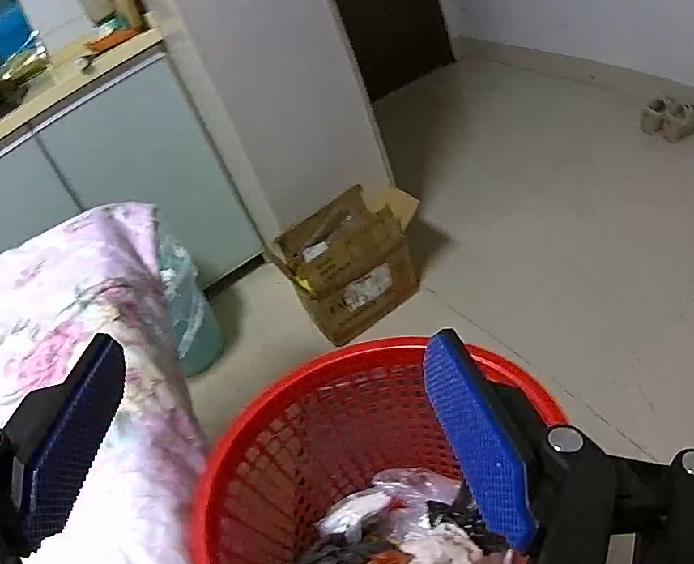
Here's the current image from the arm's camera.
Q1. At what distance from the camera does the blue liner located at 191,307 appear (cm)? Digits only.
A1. 114.4

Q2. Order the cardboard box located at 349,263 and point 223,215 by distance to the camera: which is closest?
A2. cardboard box located at 349,263

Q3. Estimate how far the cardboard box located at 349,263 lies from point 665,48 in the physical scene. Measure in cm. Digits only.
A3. 136.5

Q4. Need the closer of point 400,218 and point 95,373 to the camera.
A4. point 95,373

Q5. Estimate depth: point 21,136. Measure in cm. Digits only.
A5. 94.9

